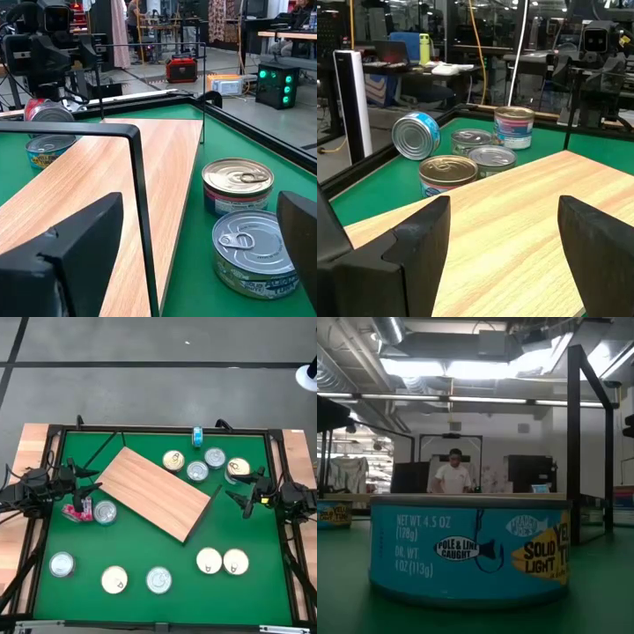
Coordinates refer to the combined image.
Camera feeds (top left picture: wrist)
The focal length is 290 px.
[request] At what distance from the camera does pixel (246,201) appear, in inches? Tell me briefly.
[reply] From the lens, pixel (246,201) is about 12.5 inches away.
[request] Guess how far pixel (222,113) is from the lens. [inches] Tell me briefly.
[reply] The distance from the camera to pixel (222,113) is 25.8 inches.
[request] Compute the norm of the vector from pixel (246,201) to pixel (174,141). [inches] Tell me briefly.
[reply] The actual distance between pixel (246,201) and pixel (174,141) is close to 6.2 inches.
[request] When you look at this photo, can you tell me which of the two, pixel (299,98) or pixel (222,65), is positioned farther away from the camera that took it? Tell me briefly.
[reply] Comparing pixel (222,65) and pixel (299,98), the more distant object is pixel (222,65).
